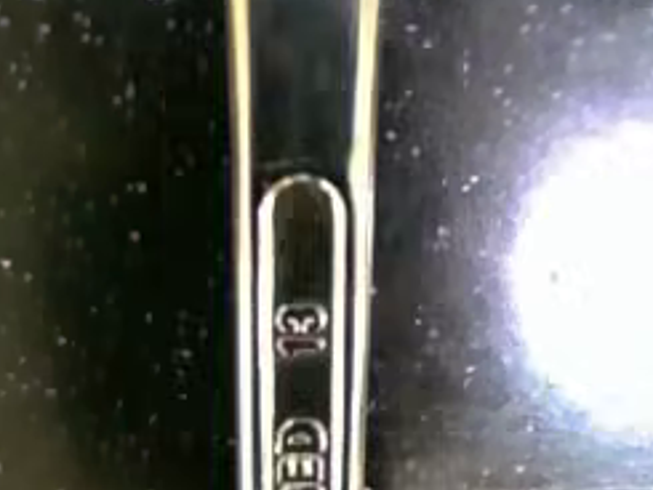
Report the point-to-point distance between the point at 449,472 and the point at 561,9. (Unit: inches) 2.0
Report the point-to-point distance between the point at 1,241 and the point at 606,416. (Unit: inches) 2.7
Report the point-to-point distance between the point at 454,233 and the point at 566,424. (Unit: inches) 1.0
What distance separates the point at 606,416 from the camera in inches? 3.9
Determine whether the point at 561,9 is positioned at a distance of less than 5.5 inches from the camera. Yes
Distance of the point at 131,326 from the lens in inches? 3.6
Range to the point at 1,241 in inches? 3.5
